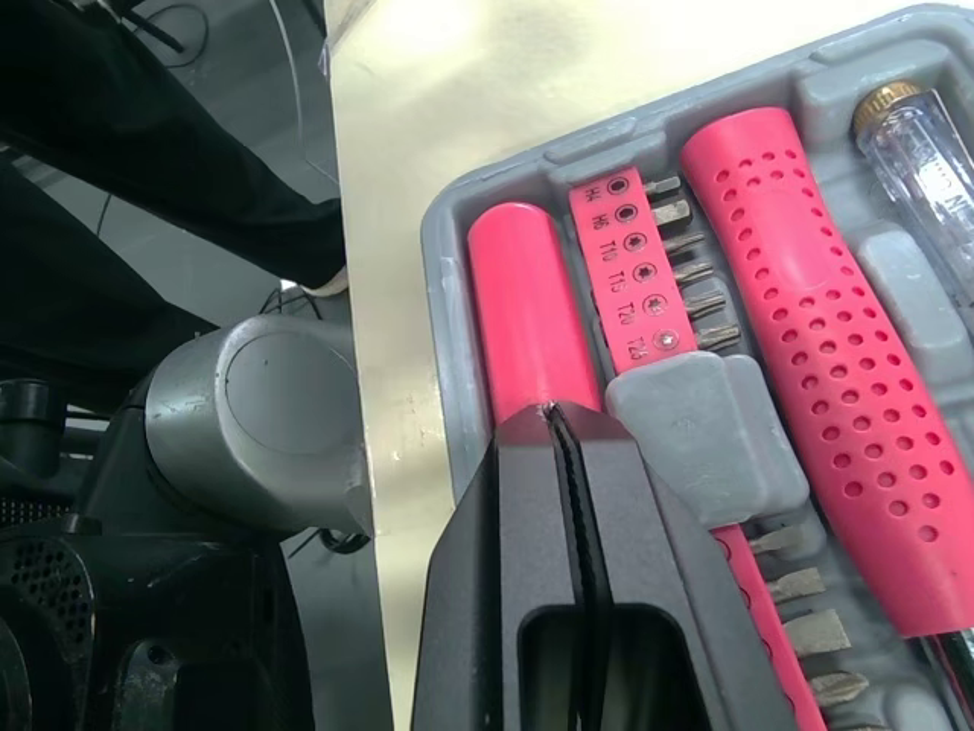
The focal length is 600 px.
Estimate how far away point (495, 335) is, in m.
0.122
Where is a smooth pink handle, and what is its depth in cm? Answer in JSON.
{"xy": [877, 450], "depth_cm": 9.4}
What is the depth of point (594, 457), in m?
0.078
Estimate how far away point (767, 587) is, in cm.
9.4
